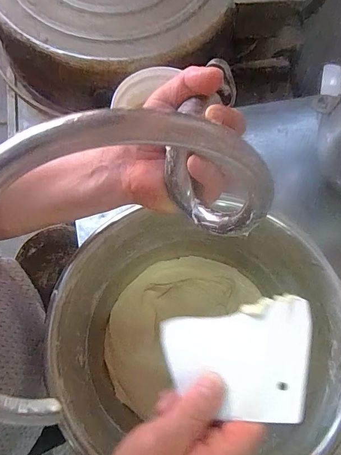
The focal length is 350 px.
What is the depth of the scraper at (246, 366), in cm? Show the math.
Endpoints: (161, 348), (311, 348)
True size ~ 10.9 cm
Size in the image = 311 - 161 = 150 px
Distance = focal length * true size / size in the image = 350 * 10.9 / 150 = 25.4 cm
